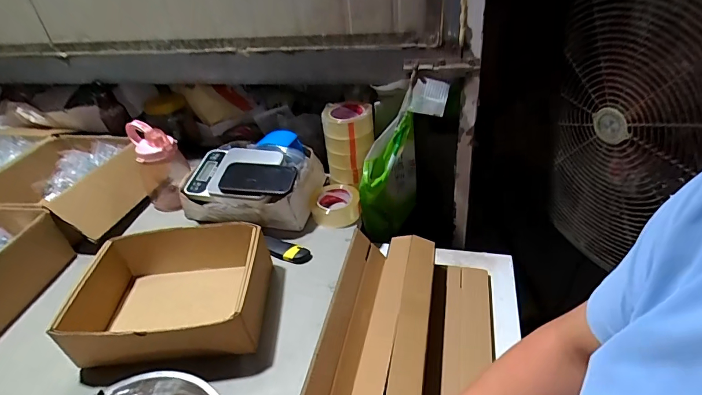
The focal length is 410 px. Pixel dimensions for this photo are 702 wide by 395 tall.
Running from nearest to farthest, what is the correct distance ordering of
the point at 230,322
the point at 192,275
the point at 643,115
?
the point at 230,322
the point at 643,115
the point at 192,275

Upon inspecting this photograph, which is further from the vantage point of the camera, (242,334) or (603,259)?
(603,259)

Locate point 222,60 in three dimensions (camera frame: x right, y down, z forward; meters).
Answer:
(-0.316, -0.337, 1.005)

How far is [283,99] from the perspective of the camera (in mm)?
1617

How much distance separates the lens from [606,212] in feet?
2.745

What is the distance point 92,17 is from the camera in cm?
102.7

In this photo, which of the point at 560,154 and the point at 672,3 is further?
the point at 560,154

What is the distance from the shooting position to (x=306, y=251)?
826mm

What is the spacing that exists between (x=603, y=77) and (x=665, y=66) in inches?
3.44

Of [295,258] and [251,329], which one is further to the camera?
[295,258]

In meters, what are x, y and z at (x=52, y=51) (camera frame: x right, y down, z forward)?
(-0.814, -0.397, 1.112)

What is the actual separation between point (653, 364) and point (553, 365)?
171mm

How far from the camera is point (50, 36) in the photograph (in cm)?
110.3

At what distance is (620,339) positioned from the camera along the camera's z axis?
26.0cm

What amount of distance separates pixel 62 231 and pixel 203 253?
0.326 meters

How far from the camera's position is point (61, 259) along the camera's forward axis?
0.869 m

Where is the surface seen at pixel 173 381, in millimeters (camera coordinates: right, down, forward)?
(-248, 258, 571)

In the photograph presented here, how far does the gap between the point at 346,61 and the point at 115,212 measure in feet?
2.390

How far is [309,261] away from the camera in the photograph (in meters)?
0.811

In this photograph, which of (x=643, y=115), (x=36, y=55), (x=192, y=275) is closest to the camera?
(x=643, y=115)

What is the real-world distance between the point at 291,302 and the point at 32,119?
3.773 feet

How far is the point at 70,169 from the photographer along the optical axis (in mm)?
1161

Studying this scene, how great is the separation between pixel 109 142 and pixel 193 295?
2.117 feet
